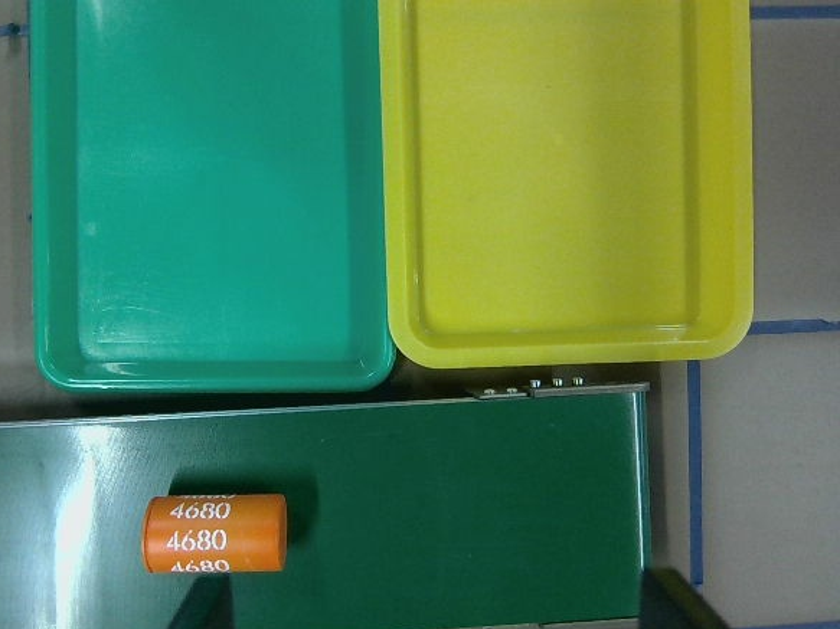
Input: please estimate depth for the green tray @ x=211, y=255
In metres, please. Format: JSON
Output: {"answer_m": 0.493}
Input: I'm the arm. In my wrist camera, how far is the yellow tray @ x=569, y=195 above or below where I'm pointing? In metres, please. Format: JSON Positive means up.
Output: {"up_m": 0.140}
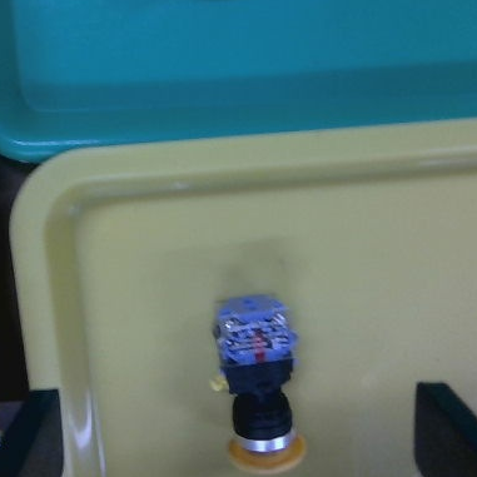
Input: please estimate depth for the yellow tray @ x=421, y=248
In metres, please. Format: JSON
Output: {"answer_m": 0.295}
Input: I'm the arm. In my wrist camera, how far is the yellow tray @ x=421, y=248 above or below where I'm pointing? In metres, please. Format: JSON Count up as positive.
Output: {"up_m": 0.016}
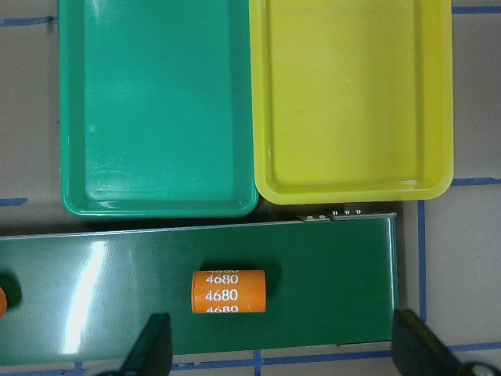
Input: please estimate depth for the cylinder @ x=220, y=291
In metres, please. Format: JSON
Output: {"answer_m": 0.410}
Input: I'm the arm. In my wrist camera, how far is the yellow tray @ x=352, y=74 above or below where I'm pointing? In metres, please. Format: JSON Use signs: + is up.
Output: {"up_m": 0.183}
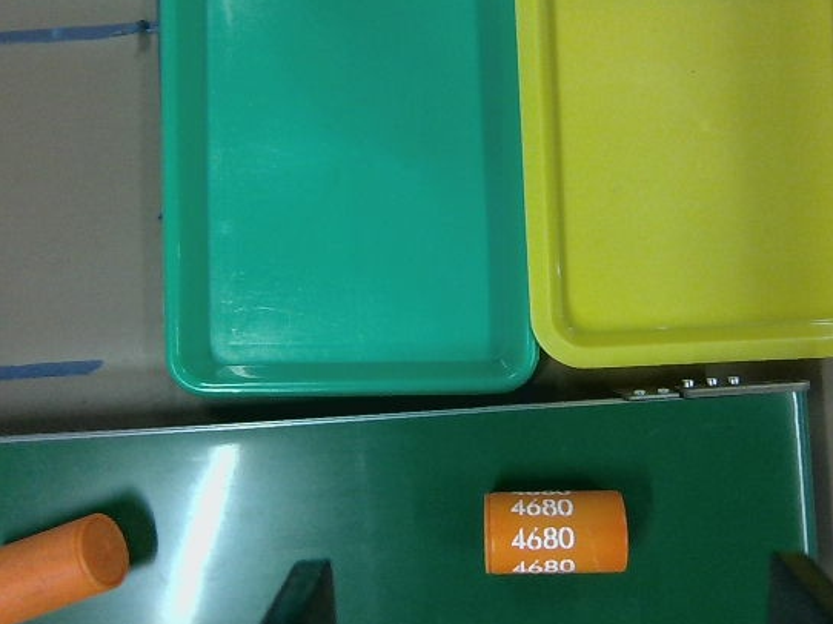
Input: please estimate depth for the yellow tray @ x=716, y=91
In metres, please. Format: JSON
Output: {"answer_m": 0.510}
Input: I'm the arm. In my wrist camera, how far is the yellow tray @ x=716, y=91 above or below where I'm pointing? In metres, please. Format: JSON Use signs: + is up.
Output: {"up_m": 0.186}
